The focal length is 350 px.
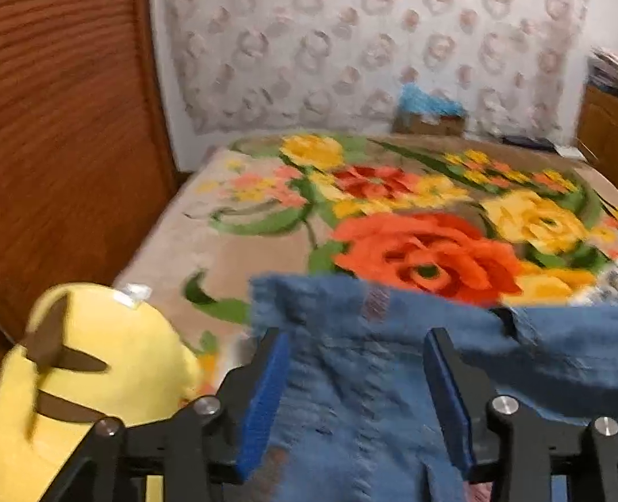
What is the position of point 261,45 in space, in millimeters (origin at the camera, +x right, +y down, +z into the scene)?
(-277, -1052, 1603)

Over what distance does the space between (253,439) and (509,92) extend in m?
2.076

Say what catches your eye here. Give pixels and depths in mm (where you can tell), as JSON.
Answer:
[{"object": "yellow plush toy", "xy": [80, 377], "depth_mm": 313}, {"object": "slatted wooden wardrobe", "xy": [17, 107]}]

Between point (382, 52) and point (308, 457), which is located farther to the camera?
point (382, 52)

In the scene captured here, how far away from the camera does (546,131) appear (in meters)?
1.665

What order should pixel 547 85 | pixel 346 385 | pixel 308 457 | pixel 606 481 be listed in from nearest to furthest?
pixel 606 481 < pixel 308 457 < pixel 346 385 < pixel 547 85

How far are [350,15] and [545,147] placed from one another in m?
1.320

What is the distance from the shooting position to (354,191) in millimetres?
951

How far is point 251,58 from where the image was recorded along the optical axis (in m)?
1.648

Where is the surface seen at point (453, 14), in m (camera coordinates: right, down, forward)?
(0.691, -1.221, 1.398)

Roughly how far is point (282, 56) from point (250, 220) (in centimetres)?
125.2

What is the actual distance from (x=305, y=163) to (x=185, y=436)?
3.447ft

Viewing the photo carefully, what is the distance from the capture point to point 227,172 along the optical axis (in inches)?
39.77

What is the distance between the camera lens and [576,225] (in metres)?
0.779

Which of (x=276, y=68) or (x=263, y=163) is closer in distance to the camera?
(x=263, y=163)

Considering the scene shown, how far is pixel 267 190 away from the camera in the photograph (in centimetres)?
92.6

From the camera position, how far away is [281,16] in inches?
58.92

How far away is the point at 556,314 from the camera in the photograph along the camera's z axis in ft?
0.617
